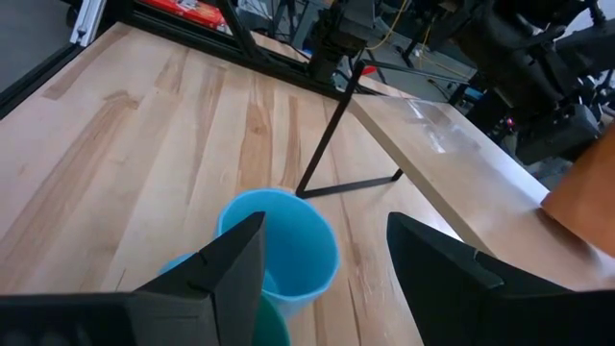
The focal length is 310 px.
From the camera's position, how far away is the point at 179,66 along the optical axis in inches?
19.15

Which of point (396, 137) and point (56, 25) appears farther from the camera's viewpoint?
point (56, 25)

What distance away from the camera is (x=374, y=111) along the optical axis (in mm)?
311

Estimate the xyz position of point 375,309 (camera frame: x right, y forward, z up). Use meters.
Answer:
(0.071, 0.317, -0.140)

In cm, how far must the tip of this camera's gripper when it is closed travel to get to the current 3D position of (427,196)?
17.1

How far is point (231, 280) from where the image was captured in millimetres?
65

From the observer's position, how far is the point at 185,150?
1.203 feet

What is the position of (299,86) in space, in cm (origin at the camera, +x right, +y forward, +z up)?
(-1.3, 60.8, 16.6)

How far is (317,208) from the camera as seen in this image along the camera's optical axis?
0.389 meters

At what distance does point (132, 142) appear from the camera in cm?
34.2

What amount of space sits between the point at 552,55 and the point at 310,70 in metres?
0.402

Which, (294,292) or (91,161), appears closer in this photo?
(294,292)

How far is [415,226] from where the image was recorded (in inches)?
3.65

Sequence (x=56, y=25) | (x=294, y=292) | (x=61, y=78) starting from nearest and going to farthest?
(x=294, y=292) < (x=61, y=78) < (x=56, y=25)

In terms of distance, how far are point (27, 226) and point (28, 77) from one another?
206 millimetres

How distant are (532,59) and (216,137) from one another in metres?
0.352

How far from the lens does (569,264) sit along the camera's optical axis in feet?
0.805

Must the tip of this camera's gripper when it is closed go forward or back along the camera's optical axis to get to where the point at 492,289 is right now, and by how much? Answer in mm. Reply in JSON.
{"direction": "back", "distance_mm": 49}

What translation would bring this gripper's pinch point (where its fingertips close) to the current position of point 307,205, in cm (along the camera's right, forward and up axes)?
(-0.9, 13.4, -0.7)

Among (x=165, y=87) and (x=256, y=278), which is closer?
(x=256, y=278)

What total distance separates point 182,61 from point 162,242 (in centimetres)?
33.4

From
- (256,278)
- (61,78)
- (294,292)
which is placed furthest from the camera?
(61,78)

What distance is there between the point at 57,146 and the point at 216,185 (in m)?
0.156

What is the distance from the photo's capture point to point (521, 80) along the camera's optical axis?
0.959 ft

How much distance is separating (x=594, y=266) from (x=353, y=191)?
25.9 cm

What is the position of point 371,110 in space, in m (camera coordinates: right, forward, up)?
(0.065, 0.312, 0.062)

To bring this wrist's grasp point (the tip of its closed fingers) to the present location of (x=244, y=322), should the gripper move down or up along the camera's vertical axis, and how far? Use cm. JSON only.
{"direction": "down", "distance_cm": 1.9}
